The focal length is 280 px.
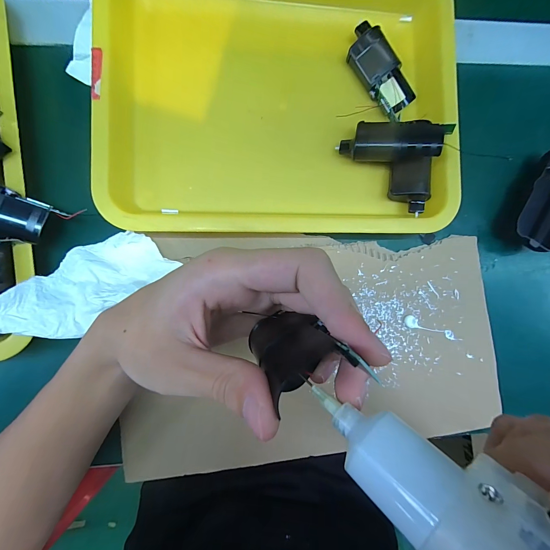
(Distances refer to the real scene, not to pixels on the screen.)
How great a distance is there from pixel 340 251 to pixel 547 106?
30.2 cm

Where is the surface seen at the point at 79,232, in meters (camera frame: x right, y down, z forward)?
(-0.178, -0.038, 0.251)

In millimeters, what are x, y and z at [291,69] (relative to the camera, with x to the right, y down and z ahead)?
(17, -202, 272)

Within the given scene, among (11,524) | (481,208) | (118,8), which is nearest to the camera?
(11,524)

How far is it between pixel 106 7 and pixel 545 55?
0.466 metres

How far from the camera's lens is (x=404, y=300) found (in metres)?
0.278

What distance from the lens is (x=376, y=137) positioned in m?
0.257

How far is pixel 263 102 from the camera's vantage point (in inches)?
10.79

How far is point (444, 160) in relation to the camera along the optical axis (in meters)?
0.264

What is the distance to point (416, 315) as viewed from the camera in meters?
0.278

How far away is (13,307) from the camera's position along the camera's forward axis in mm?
211

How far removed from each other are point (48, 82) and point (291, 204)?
26.6 cm

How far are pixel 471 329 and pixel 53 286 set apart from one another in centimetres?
39.3

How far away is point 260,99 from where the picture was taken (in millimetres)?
273

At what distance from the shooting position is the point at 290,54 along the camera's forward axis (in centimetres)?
27.0

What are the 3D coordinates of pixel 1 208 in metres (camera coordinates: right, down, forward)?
(-0.208, -0.050, 0.210)

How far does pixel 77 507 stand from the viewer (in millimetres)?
749

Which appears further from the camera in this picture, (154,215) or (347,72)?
(347,72)

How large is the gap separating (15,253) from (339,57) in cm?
34.4

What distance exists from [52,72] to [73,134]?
6.0 cm

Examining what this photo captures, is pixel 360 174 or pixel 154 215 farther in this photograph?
pixel 360 174

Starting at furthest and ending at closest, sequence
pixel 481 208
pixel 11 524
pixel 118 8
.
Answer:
1. pixel 481 208
2. pixel 118 8
3. pixel 11 524
